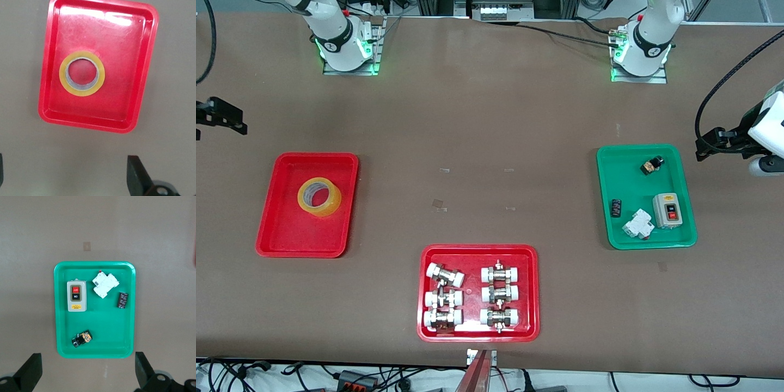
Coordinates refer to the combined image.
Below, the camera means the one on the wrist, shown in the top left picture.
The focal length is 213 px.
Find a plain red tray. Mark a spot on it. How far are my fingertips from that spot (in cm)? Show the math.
Where the fingertips would meet: at (66, 160), depth ≈ 16.4 cm
Plain red tray: at (55, 59), depth ≈ 56.0 cm
Ahead = object depth - fingertip depth = 56.0 - 16.4 = 39.6 cm
Right of the fingertips ≈ -5.7 cm
Down from the fingertips ≈ -12.0 cm
Total distance = √(ahead² + right² + down²) = √(39.6² + (-5.7)² + (-12.0)²) = 41.8 cm
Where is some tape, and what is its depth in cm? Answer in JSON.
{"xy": [81, 73], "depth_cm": 56.6}
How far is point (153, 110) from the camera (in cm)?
58.0
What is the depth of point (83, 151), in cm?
61.7
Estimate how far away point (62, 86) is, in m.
0.57
